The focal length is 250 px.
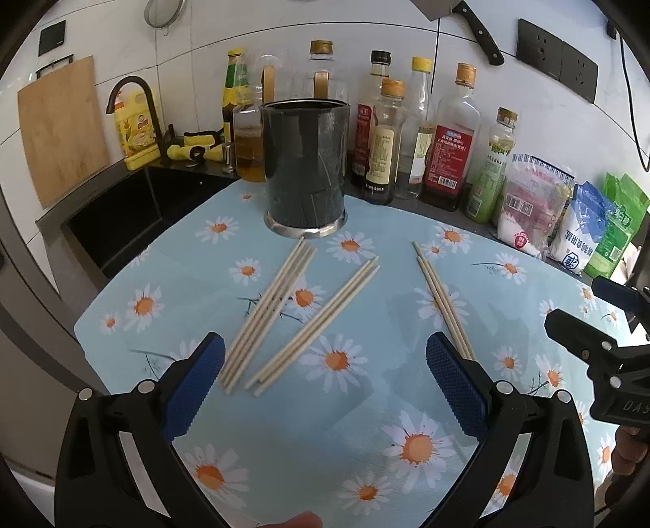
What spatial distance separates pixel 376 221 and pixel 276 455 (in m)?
0.31

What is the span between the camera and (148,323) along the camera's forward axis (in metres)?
0.21

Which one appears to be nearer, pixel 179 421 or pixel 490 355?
pixel 179 421

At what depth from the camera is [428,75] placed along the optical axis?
10.78 inches

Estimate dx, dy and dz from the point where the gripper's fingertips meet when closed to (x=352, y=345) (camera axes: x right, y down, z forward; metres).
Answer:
(0.026, 0.037, 0.083)

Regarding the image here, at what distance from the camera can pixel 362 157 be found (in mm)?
384

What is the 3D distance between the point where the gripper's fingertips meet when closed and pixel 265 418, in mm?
100

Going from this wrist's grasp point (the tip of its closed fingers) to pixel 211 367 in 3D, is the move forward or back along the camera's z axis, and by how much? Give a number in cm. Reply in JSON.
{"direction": "back", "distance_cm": 3.7}

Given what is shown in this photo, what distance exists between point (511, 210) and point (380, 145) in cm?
23.0

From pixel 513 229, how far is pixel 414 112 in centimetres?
23.9

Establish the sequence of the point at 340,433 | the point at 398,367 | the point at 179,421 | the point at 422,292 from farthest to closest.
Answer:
the point at 422,292, the point at 398,367, the point at 340,433, the point at 179,421

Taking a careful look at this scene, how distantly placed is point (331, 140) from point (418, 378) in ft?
0.82

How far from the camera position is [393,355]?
0.21 m

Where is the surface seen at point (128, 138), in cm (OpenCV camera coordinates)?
(-55.2, -35.5, 47.6)

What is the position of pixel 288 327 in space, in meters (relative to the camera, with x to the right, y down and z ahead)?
(-0.033, 0.058, 0.225)

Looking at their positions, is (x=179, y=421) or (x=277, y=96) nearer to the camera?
(x=179, y=421)

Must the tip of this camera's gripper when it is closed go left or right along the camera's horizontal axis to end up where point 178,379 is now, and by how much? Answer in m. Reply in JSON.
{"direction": "left", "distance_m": 0.050}

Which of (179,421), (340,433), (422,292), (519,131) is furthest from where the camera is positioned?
(519,131)

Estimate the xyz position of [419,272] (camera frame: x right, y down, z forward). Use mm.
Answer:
(113, 10, 281)

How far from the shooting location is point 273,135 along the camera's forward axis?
0.24 metres

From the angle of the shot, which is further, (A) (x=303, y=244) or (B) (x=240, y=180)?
(B) (x=240, y=180)

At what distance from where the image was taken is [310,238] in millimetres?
319

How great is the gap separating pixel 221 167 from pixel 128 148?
34.7 centimetres

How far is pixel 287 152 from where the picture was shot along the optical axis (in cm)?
24.9

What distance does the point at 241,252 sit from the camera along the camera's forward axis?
0.973ft

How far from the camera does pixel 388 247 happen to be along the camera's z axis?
0.31 meters

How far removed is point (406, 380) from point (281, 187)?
24.3cm
